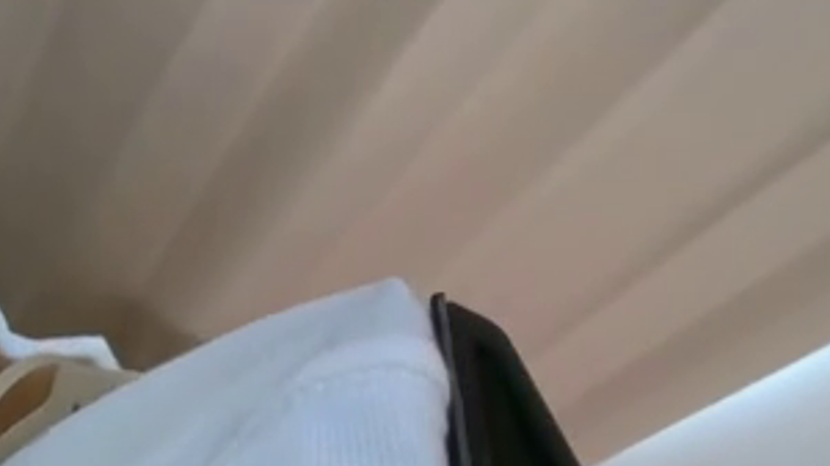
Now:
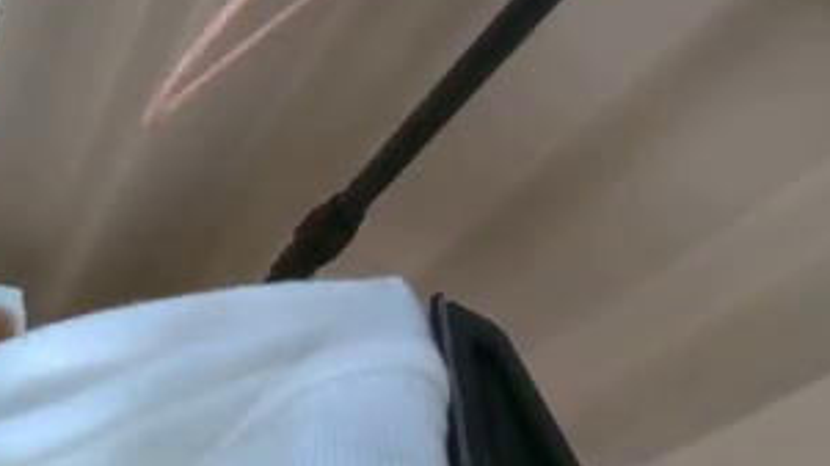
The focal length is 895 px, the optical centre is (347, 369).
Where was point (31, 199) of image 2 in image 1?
out of view
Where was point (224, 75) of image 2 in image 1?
out of view
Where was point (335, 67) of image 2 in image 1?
out of view
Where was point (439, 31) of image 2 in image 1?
out of view
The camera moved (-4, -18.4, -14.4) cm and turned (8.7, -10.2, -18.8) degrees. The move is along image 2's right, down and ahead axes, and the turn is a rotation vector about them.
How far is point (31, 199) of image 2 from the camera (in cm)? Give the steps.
Match in image 1: out of view, so can't triangulate
Depth by eye ~ 129.7 cm
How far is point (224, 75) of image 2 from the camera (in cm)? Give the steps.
Match in image 1: out of view, so can't triangulate
Depth by eye ~ 95.2 cm
